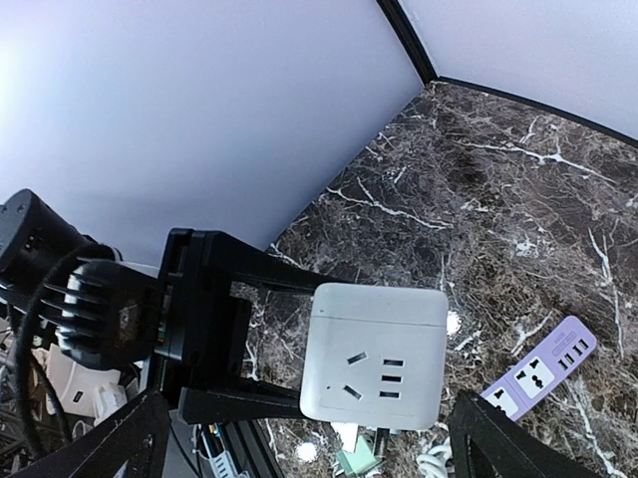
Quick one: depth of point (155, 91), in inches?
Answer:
It's roughly 19.9 in from the lens.
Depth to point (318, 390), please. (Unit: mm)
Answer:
Approximately 125 mm.
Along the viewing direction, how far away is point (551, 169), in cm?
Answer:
It's about 40.9 cm away.
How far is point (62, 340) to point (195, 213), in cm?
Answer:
Best guess: 58.9 cm.
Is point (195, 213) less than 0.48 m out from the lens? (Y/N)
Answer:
N.
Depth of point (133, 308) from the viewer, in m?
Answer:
The depth is 0.113 m.
